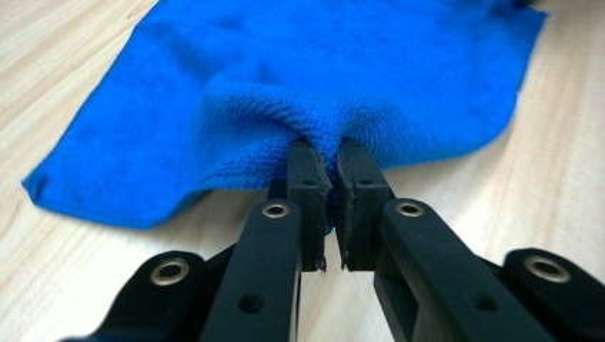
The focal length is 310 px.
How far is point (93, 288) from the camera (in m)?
0.16
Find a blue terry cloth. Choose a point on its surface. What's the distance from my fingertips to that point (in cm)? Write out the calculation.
Where the fingertips would meet: at (316, 157), depth ≈ 10.8 cm
Blue terry cloth: at (316, 54), depth ≈ 22.8 cm
Ahead = object depth − fingertip depth = 22.8 − 10.8 = 12.0 cm
Right of the fingertips ≈ 0.5 cm
Down from the fingertips ≈ -8.1 cm
Distance = √(ahead² + right² + down²) = √(12.0² + 0.5² + (-8.1)²) = 14.5 cm
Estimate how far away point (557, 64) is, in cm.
22.2
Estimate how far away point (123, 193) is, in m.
0.18
